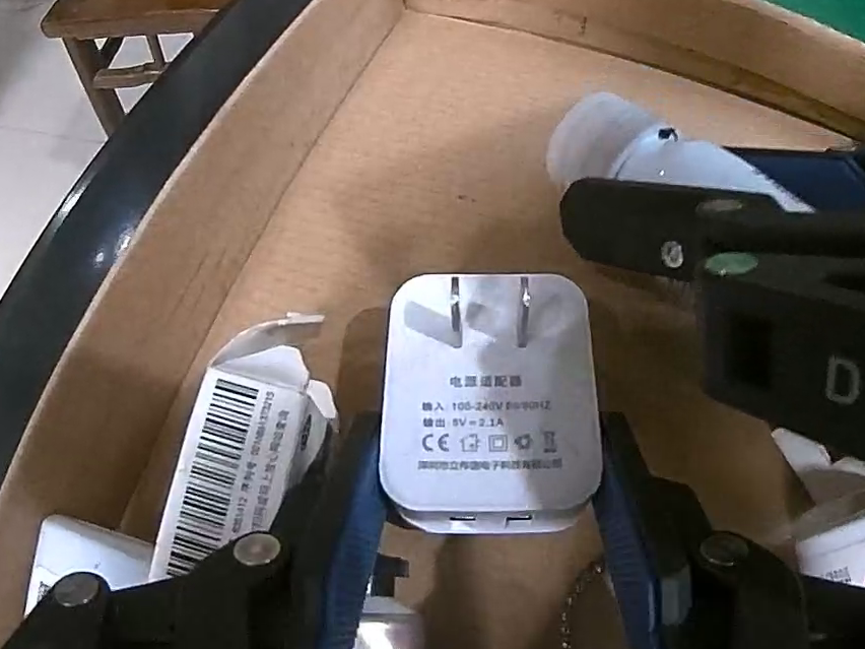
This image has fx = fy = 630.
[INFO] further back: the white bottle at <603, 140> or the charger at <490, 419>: the white bottle
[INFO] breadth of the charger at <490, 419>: 1.5 in
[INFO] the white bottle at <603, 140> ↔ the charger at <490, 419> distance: 2.8 in
